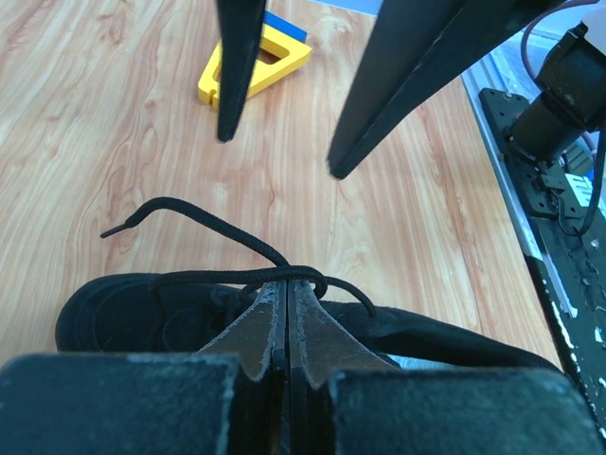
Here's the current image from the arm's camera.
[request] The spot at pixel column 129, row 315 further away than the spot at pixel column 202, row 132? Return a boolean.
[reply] false
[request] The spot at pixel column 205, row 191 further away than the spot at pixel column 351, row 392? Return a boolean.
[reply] true
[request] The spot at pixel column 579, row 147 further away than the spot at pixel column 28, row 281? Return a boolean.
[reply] true
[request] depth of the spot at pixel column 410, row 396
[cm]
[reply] It's roughly 3.3 cm from the lens.
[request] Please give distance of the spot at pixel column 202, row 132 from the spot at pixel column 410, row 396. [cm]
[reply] It comes to 37.7 cm.
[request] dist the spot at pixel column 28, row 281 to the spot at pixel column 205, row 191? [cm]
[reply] About 14.4 cm apart.
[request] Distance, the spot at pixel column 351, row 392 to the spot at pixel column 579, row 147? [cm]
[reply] About 58.2 cm.
